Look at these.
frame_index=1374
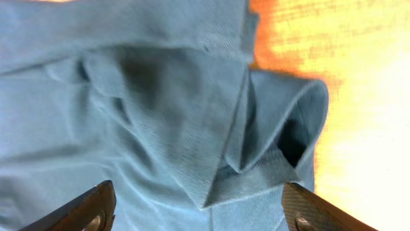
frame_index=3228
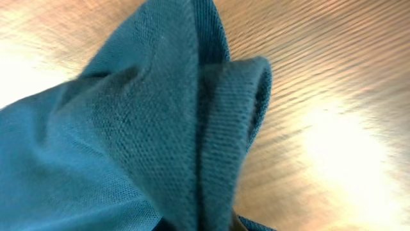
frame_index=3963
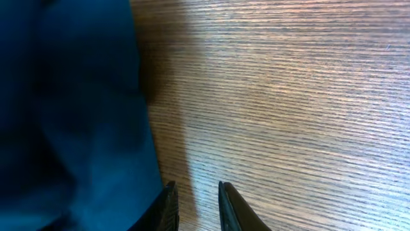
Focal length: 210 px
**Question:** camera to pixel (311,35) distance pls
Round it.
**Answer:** around 0.11 m

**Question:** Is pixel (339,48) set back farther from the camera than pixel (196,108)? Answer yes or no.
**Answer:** no

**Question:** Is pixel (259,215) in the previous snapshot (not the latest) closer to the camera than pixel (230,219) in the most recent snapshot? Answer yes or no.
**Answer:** no

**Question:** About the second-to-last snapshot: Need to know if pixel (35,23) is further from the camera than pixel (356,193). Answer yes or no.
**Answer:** no

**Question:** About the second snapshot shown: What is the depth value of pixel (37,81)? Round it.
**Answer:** around 0.12 m

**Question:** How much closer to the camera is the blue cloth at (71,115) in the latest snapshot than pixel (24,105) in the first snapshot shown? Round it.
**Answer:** 0.07 m

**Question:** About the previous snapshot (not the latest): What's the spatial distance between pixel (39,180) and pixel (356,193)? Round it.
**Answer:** around 0.22 m

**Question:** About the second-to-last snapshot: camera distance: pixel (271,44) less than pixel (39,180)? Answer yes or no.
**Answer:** yes

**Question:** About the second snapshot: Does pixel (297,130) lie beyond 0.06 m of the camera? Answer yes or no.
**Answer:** yes

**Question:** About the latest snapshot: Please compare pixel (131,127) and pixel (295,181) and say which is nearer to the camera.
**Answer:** pixel (295,181)

